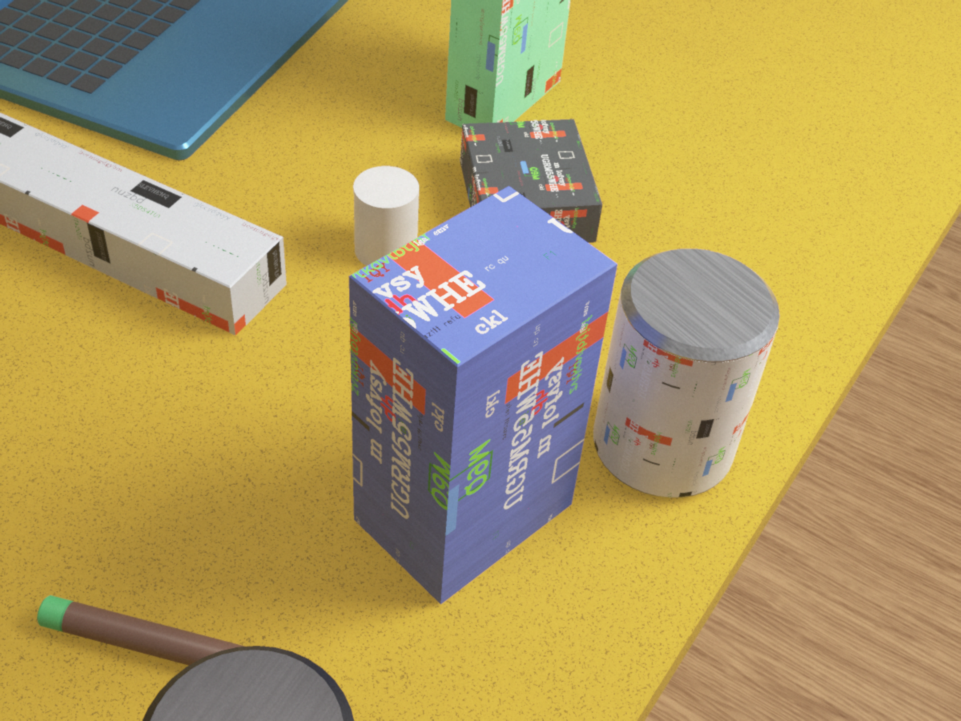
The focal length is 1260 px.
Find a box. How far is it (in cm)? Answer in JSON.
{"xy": [533, 169], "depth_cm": 76.5}
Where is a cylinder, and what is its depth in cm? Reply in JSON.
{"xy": [384, 211], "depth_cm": 71.0}
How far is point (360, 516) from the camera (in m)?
0.611
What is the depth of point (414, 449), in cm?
53.1
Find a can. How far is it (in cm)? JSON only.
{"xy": [682, 370], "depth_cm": 56.9}
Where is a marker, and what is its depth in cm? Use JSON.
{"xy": [127, 631], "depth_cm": 55.6}
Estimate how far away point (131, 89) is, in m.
0.828
